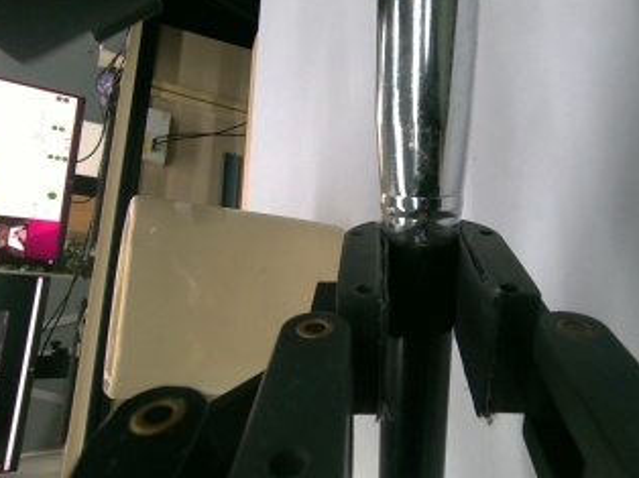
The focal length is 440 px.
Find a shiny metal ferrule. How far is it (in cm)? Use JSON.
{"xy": [428, 17], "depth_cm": 7.3}
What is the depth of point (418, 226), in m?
0.081
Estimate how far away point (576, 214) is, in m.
0.131
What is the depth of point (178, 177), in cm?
140.4
